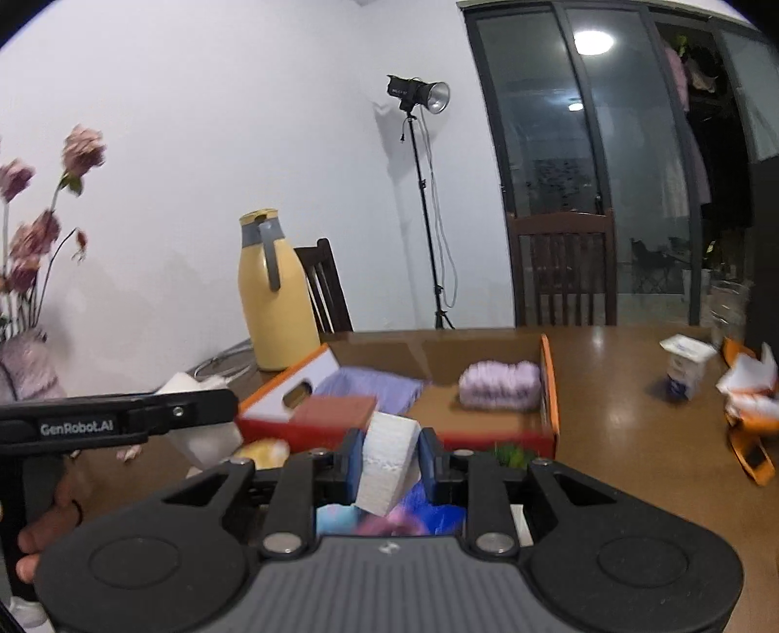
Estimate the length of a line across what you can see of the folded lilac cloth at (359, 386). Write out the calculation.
True size ≈ 13.4 cm
Edges: (325, 378), (417, 400)
Size in the image = √((417 - 325)² + (400 - 378)²) = 95 px
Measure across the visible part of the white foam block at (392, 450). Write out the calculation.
True size ≈ 3.9 cm
Edges: (383, 516), (398, 415)
Size in the image = √((398 - 383)² + (516 - 415)²) = 102 px
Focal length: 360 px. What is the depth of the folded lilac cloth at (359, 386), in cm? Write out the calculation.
Distance from the camera = focal length · true size / size in the image = 360 · 13.4 / 95 = 50.8 cm
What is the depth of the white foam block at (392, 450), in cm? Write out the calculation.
Distance from the camera = focal length · true size / size in the image = 360 · 3.9 / 102 = 13.8 cm
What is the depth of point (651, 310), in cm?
174.1
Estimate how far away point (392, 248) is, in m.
1.943
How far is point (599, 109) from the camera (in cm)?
141.3
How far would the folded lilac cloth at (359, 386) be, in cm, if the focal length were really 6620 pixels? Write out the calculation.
Distance from the camera = focal length · true size / size in the image = 6620 · 13.4 / 95 = 933.8 cm
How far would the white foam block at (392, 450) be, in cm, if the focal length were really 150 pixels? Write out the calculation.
Distance from the camera = focal length · true size / size in the image = 150 · 3.9 / 102 = 5.7 cm
